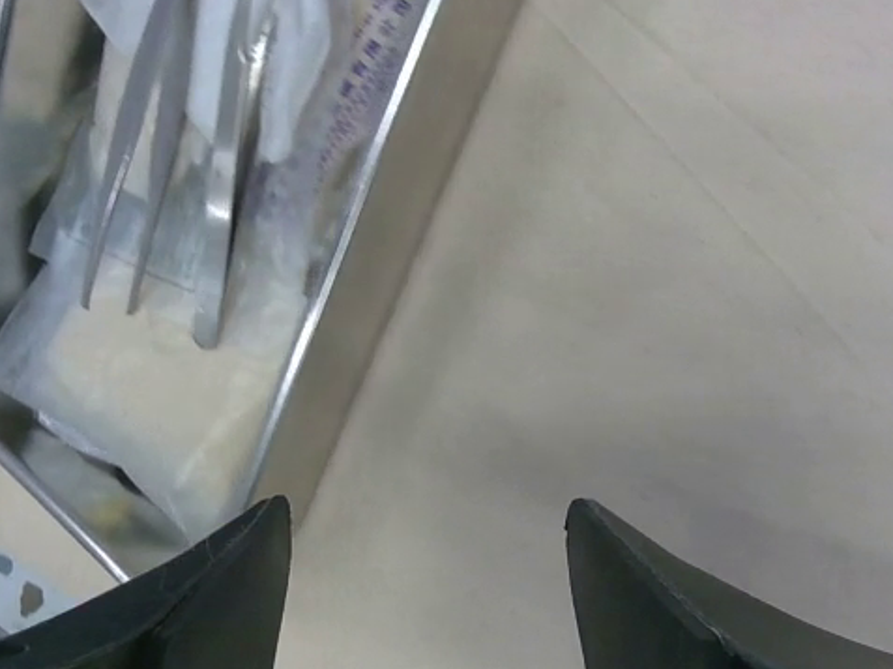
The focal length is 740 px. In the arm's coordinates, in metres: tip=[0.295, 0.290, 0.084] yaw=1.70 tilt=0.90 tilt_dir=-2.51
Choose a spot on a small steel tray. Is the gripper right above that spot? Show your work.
Small steel tray: pixel (47, 47)
Spot straight below the gripper: (552, 471)
Error right in the picture ≈ -0.171 m
Error up in the picture ≈ 0.134 m
Picture right, in the arm's axes = (cos(yaw), sin(yaw)) = (cos(1.70), sin(1.70)) = (-0.129, 0.992)
Picture up, in the arm's axes = (-sin(yaw), cos(yaw)) = (-0.992, -0.129)
Move = error right * picture right + error up * picture up = -0.171 * (-0.129, 0.992) + 0.134 * (-0.992, -0.129) = (-0.111, -0.187) m
Goal = tip + move = (0.295, 0.290) + (-0.111, -0.187) = (0.184, 0.103) m
Distance to move = sqrt((-0.111)^2 + (-0.187)^2) = 0.217 m
Lined up (within 0.02 m)? 0.217 >= 0.02, so no
